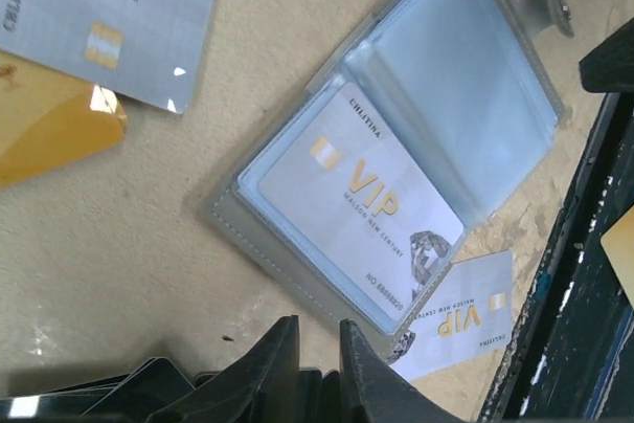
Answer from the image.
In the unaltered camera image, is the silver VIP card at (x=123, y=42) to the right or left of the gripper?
left
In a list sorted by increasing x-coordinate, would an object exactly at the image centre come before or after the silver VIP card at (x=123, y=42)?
after
